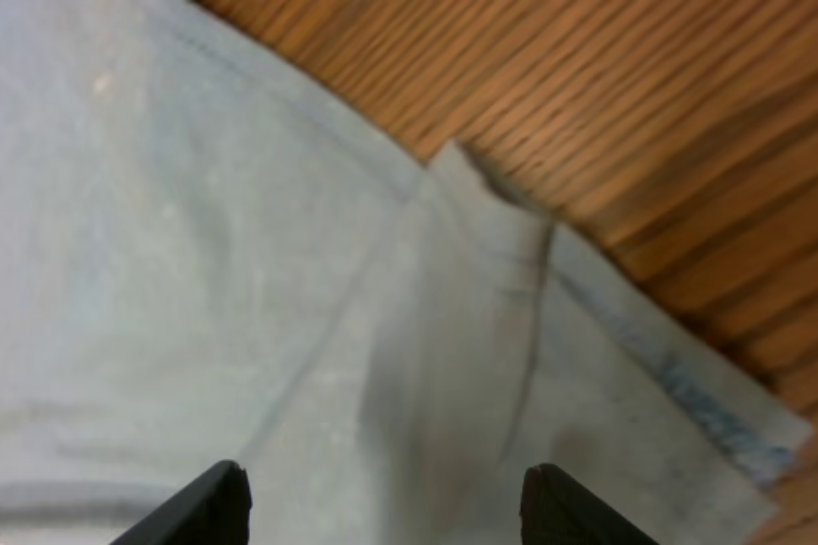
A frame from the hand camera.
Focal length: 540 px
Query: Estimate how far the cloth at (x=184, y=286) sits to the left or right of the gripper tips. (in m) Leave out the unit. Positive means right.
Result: -0.065
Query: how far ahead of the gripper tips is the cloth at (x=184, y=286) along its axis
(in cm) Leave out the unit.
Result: 8.7
